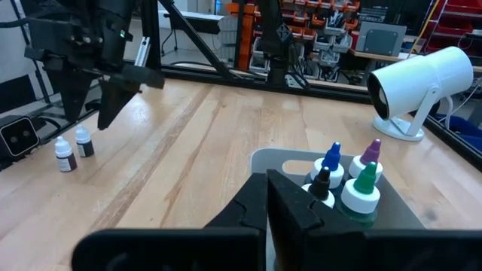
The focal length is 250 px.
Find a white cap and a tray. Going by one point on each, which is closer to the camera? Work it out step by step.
White cap: pixel (62, 146), depth ~ 30.7 cm
Tray: pixel (397, 217), depth ~ 22.2 cm
Compare the depths: 22.2 < 30.7
Closer: tray
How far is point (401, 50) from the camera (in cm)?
205.2
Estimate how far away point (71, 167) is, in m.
0.33
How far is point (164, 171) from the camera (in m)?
0.35
